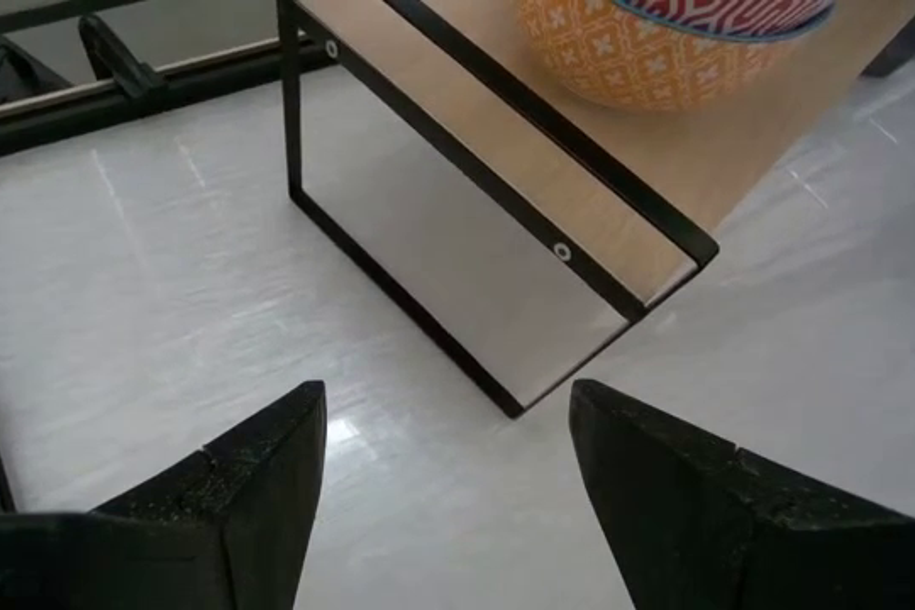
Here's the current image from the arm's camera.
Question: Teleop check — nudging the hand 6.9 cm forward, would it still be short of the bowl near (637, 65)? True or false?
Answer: True

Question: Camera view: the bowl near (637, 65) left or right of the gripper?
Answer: right

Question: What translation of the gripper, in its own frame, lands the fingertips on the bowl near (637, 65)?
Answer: 8.1 cm to the right; 7.3 cm up; 13.2 cm forward

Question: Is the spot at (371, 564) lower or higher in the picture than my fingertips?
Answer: Lower

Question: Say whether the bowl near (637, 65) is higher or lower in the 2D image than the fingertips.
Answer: Higher

